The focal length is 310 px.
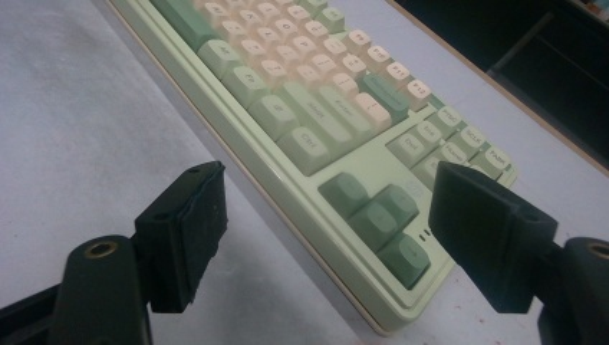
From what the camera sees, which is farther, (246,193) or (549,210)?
(549,210)

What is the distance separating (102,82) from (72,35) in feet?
0.132

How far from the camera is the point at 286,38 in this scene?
20.2cm

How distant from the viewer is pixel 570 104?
1279 mm

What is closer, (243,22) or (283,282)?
(283,282)

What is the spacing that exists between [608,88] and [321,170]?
158.0 centimetres

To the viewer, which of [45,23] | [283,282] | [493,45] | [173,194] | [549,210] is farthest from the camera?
[493,45]

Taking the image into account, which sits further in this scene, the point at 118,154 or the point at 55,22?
the point at 55,22

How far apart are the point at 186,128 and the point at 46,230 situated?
7.4 centimetres

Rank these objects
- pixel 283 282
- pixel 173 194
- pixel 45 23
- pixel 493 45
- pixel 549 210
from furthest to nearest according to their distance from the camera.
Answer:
pixel 493 45, pixel 549 210, pixel 45 23, pixel 283 282, pixel 173 194

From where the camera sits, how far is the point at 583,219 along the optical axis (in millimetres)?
269

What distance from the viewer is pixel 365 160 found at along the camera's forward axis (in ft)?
0.539

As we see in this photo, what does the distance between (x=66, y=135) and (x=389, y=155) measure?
0.155 m

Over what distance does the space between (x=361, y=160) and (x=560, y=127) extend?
5.226 ft

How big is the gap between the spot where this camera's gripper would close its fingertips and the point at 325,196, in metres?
0.029

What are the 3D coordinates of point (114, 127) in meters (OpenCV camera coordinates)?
(-0.089, -0.021, 0.146)

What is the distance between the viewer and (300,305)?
13.0cm

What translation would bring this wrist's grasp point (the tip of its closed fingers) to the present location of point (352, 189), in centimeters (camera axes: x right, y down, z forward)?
(1.3, 0.1, 2.8)

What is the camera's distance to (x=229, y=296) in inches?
4.76

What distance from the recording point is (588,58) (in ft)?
3.907

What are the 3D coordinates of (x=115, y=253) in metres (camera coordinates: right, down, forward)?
(-0.038, 0.016, 0.063)

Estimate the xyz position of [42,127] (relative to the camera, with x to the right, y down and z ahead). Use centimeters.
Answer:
(-11.2, -1.9, 13.3)

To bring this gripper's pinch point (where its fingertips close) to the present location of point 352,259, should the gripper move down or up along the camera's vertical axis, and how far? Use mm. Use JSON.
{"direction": "down", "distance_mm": 30}

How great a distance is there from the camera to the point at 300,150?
0.145 meters

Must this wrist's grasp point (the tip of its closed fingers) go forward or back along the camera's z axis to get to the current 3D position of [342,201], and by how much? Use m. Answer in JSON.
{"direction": "forward", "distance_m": 0.025}

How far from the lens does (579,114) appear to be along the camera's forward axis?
1.271 m

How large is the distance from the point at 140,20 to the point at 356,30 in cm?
14.1
